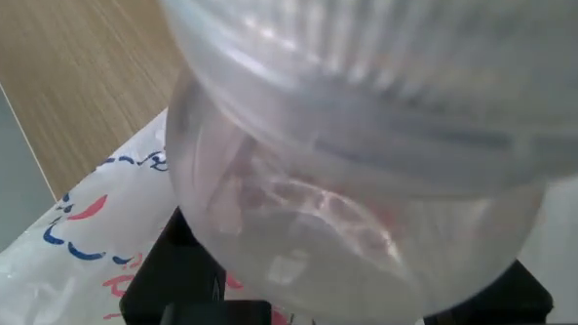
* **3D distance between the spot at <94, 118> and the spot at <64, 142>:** 3 centimeters
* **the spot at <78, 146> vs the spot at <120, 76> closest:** the spot at <78, 146>
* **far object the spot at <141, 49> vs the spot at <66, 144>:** the spot at <141, 49>
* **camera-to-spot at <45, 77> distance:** 30 centimeters
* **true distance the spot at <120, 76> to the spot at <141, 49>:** 4 centimeters
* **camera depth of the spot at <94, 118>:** 28 centimeters
